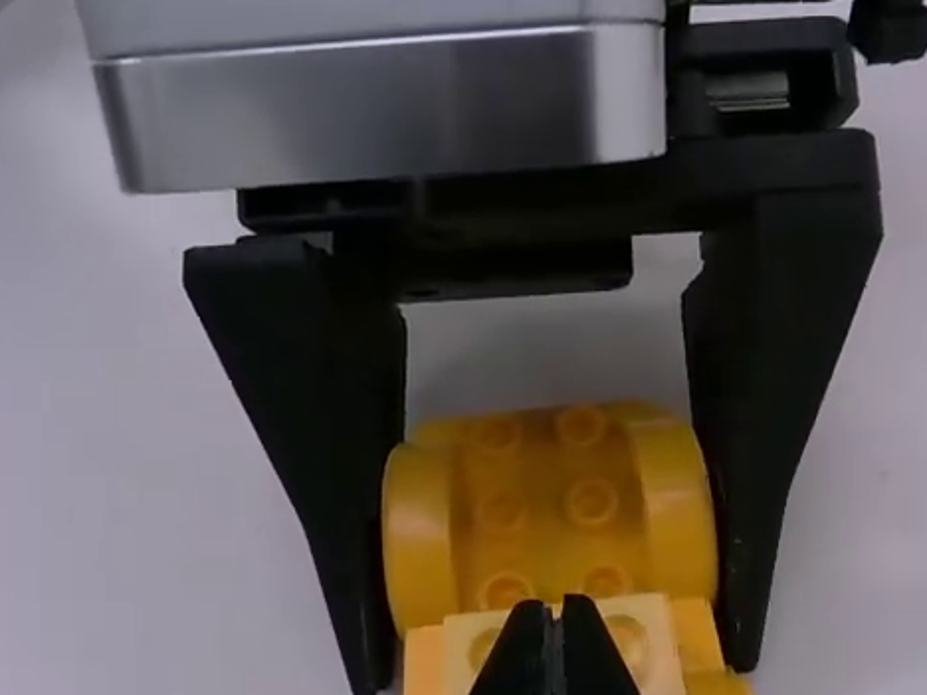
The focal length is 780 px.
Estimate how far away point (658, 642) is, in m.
0.107
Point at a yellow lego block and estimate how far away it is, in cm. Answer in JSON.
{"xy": [545, 505], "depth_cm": 13.5}
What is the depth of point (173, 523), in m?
0.168
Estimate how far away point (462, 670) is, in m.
0.105
